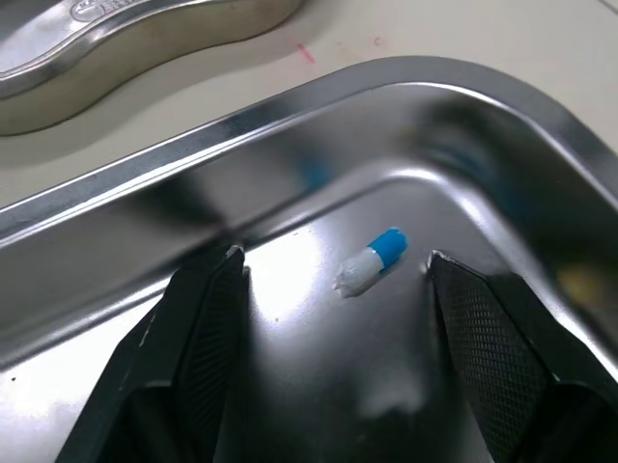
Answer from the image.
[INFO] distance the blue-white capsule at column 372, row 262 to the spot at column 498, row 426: 4cm
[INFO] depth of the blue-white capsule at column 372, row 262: 10cm
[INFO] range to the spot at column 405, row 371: 9cm
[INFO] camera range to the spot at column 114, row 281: 10cm
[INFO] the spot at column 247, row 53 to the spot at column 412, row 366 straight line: 12cm
